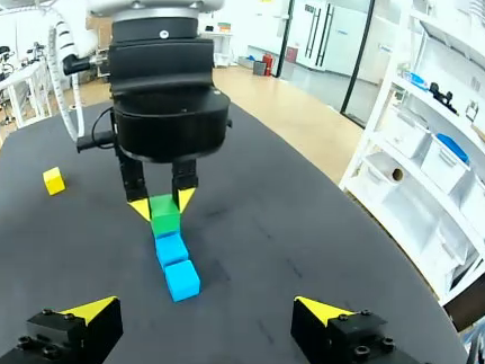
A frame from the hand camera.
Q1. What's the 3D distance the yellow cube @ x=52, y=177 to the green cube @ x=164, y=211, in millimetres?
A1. around 233 mm

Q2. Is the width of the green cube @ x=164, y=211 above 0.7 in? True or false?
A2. true

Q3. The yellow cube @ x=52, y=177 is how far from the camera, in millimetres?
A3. around 322 mm

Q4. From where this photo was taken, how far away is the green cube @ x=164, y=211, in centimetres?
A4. around 25.3 cm

